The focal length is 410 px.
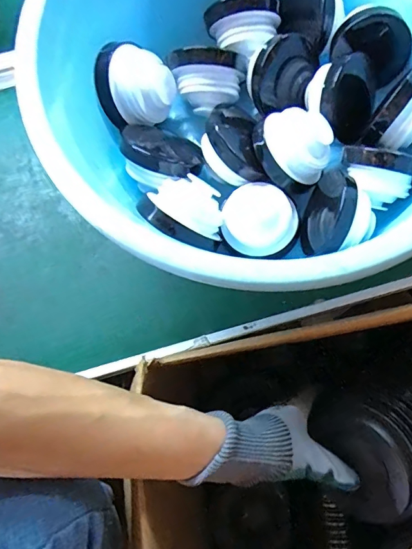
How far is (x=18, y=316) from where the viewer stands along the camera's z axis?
16.92 inches

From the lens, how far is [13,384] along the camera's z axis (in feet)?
0.820

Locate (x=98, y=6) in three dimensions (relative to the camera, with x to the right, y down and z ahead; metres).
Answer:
(-0.088, -0.231, 0.389)

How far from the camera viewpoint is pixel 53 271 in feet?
1.410

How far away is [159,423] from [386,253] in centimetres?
19.5

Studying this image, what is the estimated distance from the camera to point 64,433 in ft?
0.847

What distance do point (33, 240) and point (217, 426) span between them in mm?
264

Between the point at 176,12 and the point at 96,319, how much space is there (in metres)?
0.321

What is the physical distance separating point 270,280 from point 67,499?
20.5cm

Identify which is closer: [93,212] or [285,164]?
[93,212]

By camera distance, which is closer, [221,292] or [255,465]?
[255,465]

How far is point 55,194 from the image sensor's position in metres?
0.443

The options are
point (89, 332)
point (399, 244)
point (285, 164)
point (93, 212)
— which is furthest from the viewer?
point (89, 332)

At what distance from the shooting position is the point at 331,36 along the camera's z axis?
1.285ft

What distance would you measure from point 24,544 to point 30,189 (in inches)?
12.76

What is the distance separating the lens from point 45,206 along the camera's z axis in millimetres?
447

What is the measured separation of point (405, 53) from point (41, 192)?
15.28 inches

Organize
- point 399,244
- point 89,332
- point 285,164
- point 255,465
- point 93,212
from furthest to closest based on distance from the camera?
point 89,332
point 285,164
point 255,465
point 93,212
point 399,244

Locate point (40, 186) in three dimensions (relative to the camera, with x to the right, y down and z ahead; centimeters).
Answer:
(-16.2, -8.7, 45.6)

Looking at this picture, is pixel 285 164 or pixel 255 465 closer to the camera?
pixel 255 465

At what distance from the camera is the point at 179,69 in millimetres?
392

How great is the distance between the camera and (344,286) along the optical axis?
0.373 meters

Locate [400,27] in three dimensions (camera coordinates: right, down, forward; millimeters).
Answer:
(183, -228, 368)
